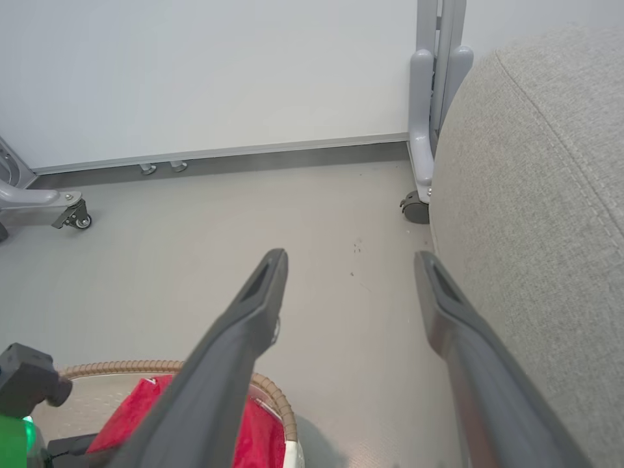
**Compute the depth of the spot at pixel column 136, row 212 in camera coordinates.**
77.1 centimetres

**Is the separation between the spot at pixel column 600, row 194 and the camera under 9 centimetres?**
no

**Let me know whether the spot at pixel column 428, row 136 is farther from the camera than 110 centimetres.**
no

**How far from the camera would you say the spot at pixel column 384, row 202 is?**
63.6 centimetres

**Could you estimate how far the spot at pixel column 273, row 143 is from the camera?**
71.5 centimetres

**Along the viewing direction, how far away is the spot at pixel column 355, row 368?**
43.5 centimetres

